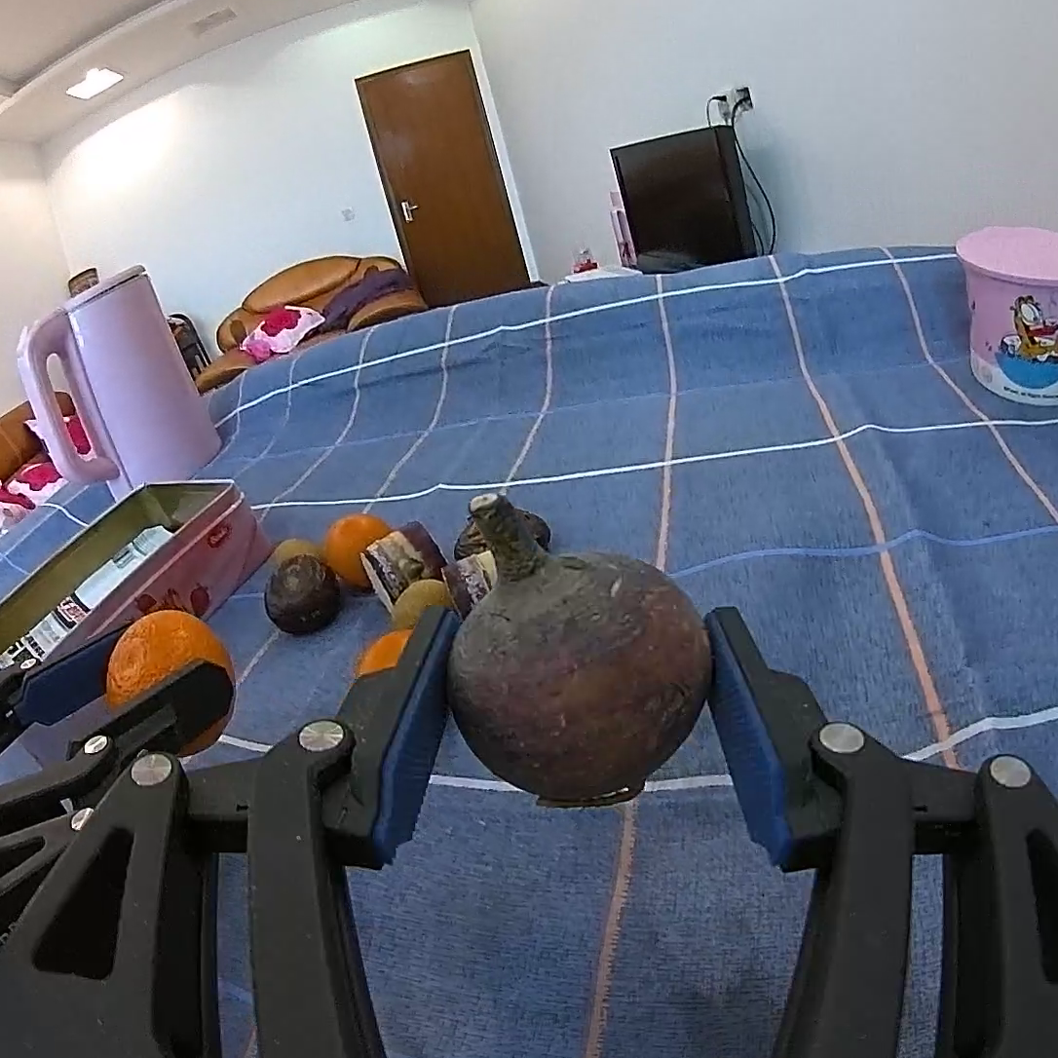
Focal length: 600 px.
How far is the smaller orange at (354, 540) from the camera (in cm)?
28.3
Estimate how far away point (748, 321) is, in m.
0.39
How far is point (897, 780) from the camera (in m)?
0.06
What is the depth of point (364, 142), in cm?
366.3
